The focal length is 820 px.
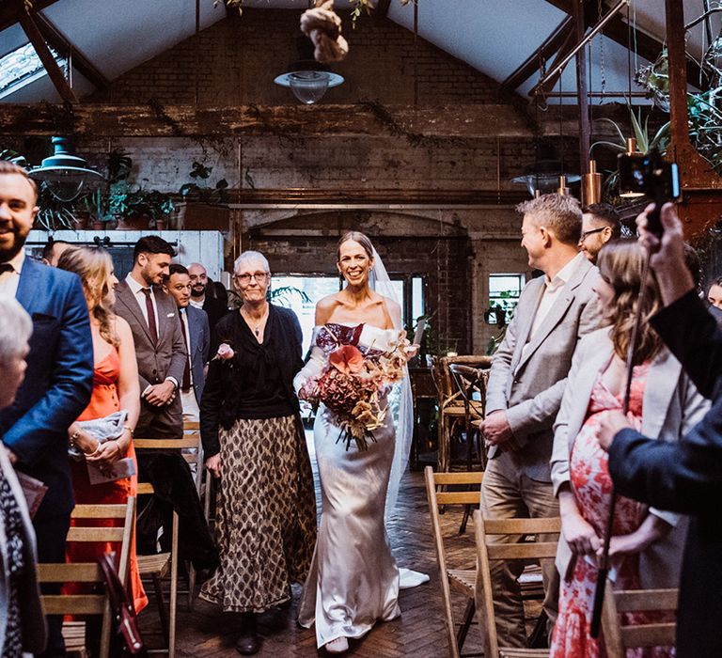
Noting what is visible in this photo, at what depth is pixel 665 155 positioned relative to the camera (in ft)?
18.5

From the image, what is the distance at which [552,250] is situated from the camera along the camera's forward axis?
10.8ft

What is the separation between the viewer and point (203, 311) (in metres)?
6.53

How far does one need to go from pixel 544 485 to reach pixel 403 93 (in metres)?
10.8

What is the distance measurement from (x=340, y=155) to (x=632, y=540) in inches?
450

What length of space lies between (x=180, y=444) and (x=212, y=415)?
0.23 meters

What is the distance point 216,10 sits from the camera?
474 inches

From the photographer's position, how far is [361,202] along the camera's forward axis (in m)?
12.8

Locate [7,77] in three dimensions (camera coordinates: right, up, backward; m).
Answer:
(-4.65, 3.31, -10.73)

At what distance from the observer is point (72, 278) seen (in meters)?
2.61

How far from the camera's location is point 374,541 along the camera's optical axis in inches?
162

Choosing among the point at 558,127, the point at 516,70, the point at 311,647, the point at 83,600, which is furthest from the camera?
the point at 516,70

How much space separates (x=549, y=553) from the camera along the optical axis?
8.55 ft

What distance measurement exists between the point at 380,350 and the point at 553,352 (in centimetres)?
118

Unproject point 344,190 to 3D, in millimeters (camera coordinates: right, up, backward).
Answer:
(-257, 2170, -12758)

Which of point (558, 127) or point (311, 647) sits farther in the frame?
point (558, 127)

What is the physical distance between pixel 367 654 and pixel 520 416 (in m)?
1.49

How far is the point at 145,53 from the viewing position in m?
12.4

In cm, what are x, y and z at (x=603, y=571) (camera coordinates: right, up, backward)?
(51, -52, -173)

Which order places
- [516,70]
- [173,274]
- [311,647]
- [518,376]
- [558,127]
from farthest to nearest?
[516,70]
[558,127]
[173,274]
[311,647]
[518,376]

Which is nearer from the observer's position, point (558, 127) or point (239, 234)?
point (558, 127)

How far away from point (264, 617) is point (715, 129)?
15.6ft
